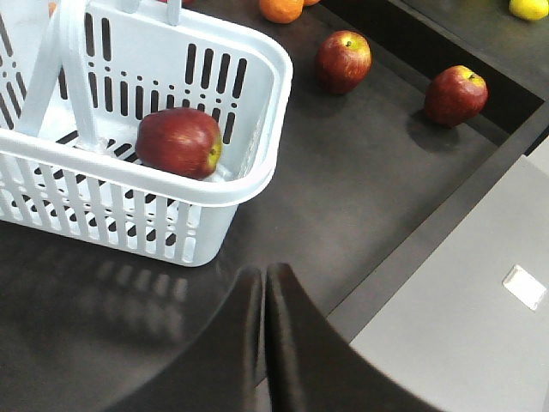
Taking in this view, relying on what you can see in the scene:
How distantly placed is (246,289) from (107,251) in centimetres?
31.6

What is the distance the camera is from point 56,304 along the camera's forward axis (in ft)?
1.127

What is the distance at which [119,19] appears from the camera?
0.376m

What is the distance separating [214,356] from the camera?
0.073 m

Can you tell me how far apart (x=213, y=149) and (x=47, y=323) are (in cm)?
19.9

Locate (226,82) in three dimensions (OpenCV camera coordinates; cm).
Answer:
(-4.0, -10.2, 41.2)

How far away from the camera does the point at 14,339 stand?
32.1cm

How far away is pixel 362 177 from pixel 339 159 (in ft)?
0.121

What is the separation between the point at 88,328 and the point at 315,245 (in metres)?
0.224

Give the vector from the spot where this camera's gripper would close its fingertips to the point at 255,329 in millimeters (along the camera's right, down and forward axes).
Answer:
(-3, -2, -37)

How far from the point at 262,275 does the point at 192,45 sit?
0.333 metres

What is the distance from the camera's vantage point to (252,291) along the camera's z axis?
0.322 ft

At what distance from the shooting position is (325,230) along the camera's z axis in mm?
457

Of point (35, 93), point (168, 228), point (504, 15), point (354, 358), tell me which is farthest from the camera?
point (504, 15)

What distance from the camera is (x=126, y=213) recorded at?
0.321 meters

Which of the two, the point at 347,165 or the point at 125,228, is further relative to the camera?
the point at 347,165

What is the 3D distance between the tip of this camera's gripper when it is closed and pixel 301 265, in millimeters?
307

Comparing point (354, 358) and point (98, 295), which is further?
point (98, 295)

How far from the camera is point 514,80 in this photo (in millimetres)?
599

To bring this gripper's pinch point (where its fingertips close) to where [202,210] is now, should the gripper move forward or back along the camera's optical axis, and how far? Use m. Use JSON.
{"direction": "forward", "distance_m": 0.181}

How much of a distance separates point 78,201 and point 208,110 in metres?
0.166

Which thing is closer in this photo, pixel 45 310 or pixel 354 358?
pixel 354 358

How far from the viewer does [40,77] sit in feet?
0.793

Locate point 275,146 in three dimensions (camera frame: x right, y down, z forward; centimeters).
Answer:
(0.6, -2.9, 30.4)

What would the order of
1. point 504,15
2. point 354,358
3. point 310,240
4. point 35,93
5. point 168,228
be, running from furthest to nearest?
point 504,15
point 310,240
point 168,228
point 35,93
point 354,358

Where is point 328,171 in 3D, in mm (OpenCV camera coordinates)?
(75, -20, 516)

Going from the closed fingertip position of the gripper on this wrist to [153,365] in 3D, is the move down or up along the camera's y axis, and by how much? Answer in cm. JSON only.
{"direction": "down", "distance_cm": 10.9}
